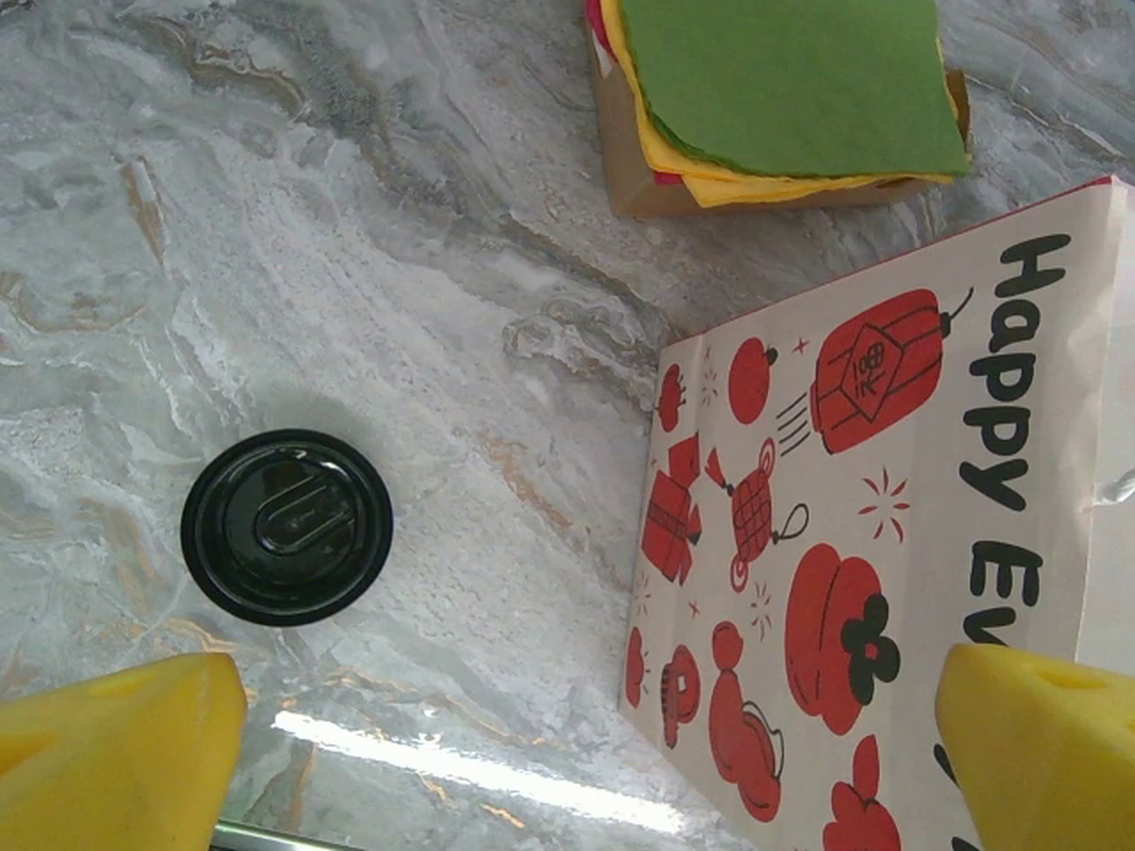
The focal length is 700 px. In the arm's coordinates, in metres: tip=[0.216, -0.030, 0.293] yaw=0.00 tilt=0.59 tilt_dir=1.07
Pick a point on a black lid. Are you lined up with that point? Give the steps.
Black lid: pixel (286, 518)
Going straight down, the gripper lands at: (417, 529)
Offset right in the picture ~ -0.063 m
Offset up in the picture ~ 0.008 m
Picture right, in the arm's axes = (cos(yaw), sin(yaw)) = (cos(0.00), sin(0.00)) = (1.000, 0.000)
Picture up, in the arm's axes = (-sin(yaw), cos(yaw)) = (0.000, 1.000)
Move = offset right * picture right + offset up * picture up = -0.063 * (1.000, 0.000) + 0.008 * (0.000, 1.000) = (-0.063, 0.008) m
Target = tip + move = (0.216, -0.030) + (-0.063, 0.008) = (0.153, -0.022) m
Length of the move = sqrt((-0.063)**2 + 0.008**2) = 0.064 m
Lined up (within 0.02 m)? 0.064 >= 0.02, so no
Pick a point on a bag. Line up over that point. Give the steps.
Bag: pixel (892, 452)
Going straight down, the gripper lands at: (417, 529)
Offset right in the picture ~ 0.118 m
Offset up in the picture ~ 0.035 m
Picture right, in the arm's axes = (cos(yaw), sin(yaw)) = (cos(0.00), sin(0.00)) = (1.000, 0.000)
Picture up, in the arm's axes = (-sin(yaw), cos(yaw)) = (0.000, 1.000)
Move = offset right * picture right + offset up * picture up = 0.118 * (1.000, 0.000) + 0.035 * (0.000, 1.000) = (0.118, 0.035) m
Target = tip + move = (0.216, -0.030) + (0.118, 0.035) = (0.334, 0.005) m
Length of the move = sqrt(0.118**2 + 0.035**2) = 0.123 m
Lined up to begin with (within 0.02 m)? 0.123 >= 0.02, so no
